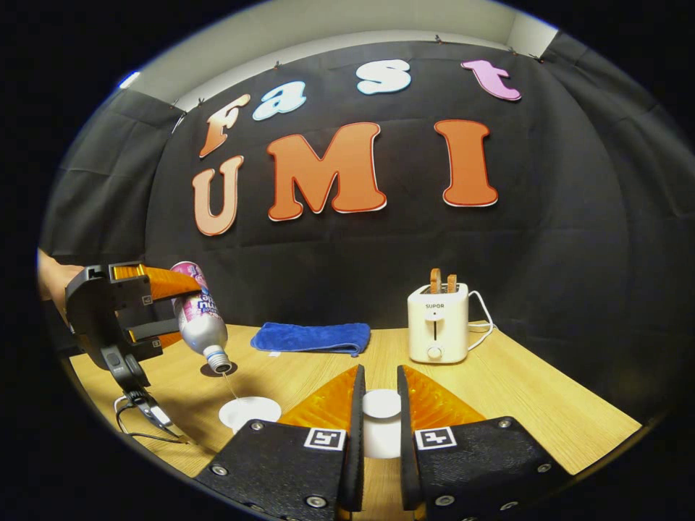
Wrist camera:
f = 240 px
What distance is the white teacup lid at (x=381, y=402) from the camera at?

approximately 9.9 centimetres

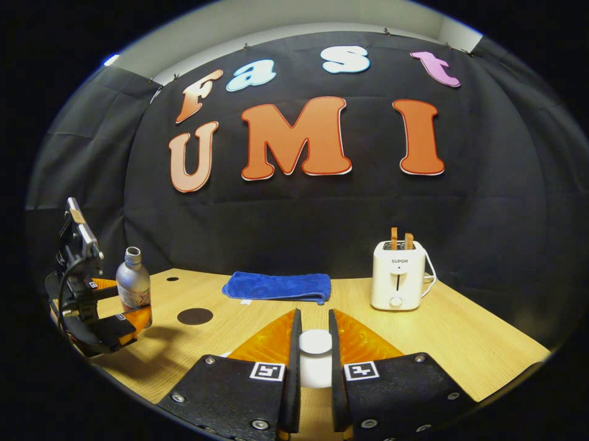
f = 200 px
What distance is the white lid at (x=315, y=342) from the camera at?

approximately 9.8 centimetres

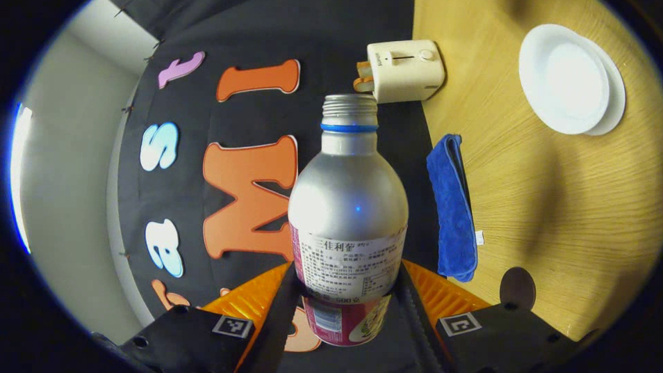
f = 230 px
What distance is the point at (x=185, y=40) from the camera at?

approximately 53.7 centimetres

